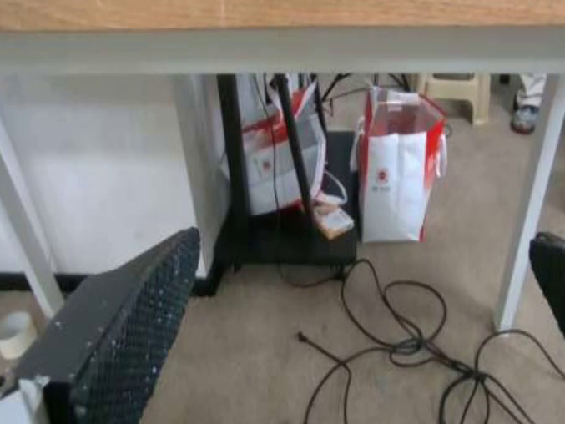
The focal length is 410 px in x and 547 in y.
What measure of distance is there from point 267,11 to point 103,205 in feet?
3.479

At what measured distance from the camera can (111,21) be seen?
22.7 centimetres

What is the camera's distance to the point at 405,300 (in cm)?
112.6

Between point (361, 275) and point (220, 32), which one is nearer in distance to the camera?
point (220, 32)

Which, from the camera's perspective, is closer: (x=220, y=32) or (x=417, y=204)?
(x=220, y=32)

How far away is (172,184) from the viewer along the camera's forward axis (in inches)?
43.33

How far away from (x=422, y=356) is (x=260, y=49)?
35.88 inches

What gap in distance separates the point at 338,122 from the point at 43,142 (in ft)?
4.291

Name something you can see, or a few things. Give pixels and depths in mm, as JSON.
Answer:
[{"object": "white table legs", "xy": [530, 197], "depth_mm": 830}]

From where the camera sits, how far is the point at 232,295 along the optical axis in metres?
1.225

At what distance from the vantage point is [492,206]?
1373 millimetres

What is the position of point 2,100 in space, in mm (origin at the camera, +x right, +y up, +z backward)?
(-667, 201, -1061)

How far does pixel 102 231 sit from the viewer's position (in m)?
1.199

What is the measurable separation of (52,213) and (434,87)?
1.666m

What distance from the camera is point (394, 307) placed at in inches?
43.82

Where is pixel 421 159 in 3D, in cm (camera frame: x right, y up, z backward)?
(42.7, 12.1, -120.3)

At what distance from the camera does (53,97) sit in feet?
3.405
